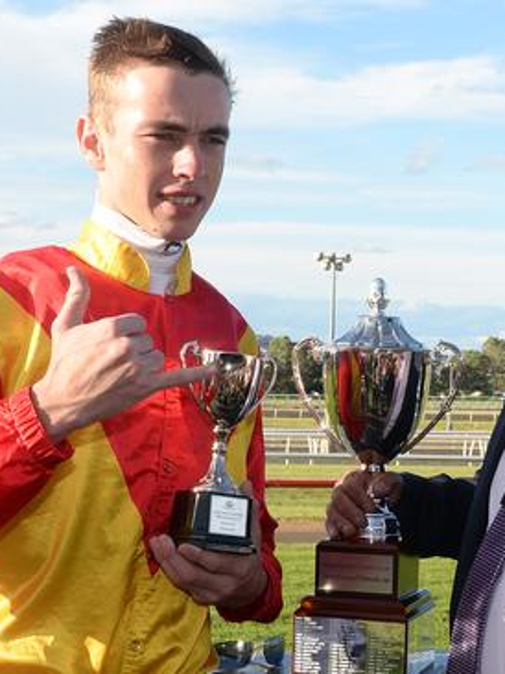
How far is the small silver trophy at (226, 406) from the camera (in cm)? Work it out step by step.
Opposite edges: (230, 351), (207, 550)
True size ~ 37.6 cm
Size in the image = sqrt((230 - 207)**2 + (550 - 351)**2) = 200 px
Focal length ~ 1360 px
Depth = focal length * true size / size in the image = 1360 * 37.6 / 200 = 255.7 cm
